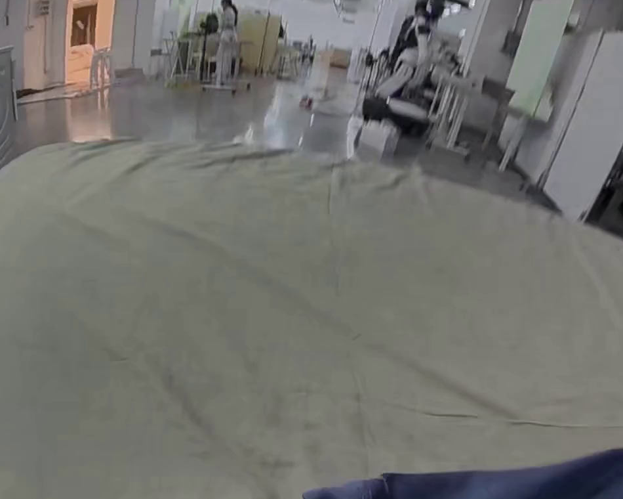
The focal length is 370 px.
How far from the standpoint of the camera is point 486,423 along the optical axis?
30.5 cm

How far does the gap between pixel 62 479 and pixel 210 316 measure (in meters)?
0.22

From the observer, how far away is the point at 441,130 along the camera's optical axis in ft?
14.38

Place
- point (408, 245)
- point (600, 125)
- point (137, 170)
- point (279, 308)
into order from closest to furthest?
1. point (279, 308)
2. point (408, 245)
3. point (137, 170)
4. point (600, 125)

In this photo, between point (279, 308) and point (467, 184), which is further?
point (467, 184)

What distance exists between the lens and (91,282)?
41.0 cm

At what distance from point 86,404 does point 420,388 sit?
0.31 m

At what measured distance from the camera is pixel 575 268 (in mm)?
682

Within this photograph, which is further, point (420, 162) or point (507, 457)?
point (420, 162)

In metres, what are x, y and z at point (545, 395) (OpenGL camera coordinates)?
(0.271, -0.155, -0.348)

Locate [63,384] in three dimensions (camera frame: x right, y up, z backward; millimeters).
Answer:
(-230, -105, -281)

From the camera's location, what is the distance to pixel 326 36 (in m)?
6.13

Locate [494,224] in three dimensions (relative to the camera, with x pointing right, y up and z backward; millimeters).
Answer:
(399, 71, -772)

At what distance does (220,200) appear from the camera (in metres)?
0.64

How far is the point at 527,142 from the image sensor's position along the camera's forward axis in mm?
3741

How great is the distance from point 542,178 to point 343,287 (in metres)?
3.63

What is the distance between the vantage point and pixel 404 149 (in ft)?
11.18

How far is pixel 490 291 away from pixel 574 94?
3.57m

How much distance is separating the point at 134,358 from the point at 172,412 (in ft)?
0.25

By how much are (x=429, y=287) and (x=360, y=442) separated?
0.28 meters

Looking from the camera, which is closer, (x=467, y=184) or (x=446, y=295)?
(x=446, y=295)

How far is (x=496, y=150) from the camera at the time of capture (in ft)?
14.97

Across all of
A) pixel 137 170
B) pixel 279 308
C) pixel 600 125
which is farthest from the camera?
pixel 600 125
